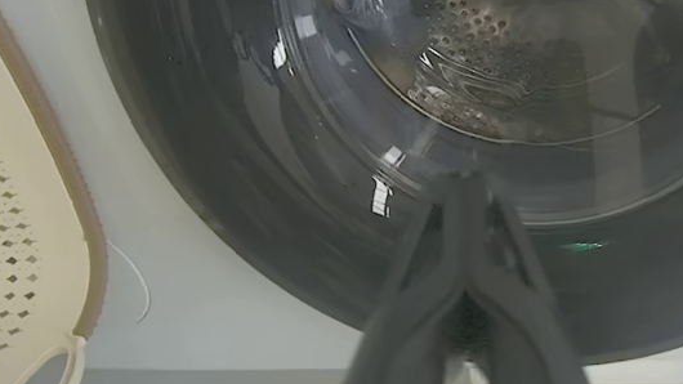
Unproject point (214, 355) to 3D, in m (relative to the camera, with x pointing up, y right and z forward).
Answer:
(-0.131, -0.098, 0.561)

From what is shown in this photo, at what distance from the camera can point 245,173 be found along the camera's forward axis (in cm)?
43.2

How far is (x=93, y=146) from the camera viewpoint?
19.29 inches

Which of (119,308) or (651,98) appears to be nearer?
(651,98)

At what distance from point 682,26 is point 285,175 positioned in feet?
0.901

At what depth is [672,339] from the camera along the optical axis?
0.374 meters

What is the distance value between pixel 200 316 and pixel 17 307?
0.404ft

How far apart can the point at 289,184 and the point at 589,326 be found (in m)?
0.220

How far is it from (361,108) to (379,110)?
0.013 metres

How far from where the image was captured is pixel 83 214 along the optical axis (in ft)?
1.638

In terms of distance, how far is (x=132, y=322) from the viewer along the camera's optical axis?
1.865 feet

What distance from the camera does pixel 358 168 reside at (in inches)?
18.04

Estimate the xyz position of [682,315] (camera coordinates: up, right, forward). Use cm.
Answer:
(-8.0, 21.2, 37.0)

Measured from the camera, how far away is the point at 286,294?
506mm

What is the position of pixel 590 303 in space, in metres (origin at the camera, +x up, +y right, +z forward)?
(-0.075, 0.162, 0.400)

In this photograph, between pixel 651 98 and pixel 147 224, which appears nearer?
pixel 651 98

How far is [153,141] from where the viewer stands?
43.2 cm

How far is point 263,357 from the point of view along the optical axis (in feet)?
1.797

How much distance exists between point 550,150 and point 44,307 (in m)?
0.372

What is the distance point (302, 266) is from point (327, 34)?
157mm

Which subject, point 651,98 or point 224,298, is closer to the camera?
point 651,98
